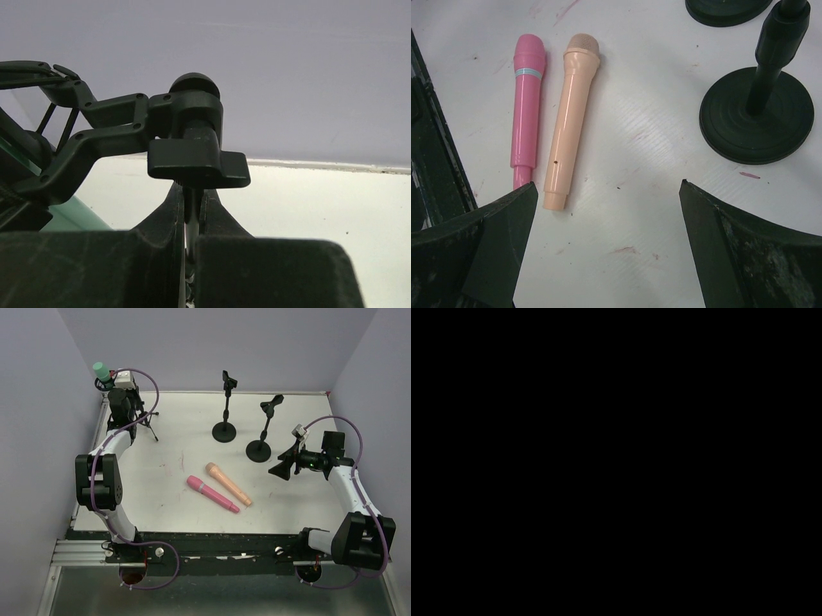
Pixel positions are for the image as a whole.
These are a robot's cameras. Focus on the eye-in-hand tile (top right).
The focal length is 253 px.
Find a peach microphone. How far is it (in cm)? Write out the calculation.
Pixel: (571, 121)
Edge pixels: (559, 209), (585, 34)
Apparent size = sqrt((585 - 559)**2 + (209 - 34)**2) = 177 px
Actual size ~ 23.0 cm
Distance from the camera = focal length * actual size / apparent size = 253 * 23.0 / 177 = 32.9 cm
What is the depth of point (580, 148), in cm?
33.6
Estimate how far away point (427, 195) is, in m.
0.403
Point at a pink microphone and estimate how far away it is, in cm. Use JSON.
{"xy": [526, 110], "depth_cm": 34.5}
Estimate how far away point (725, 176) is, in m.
0.268
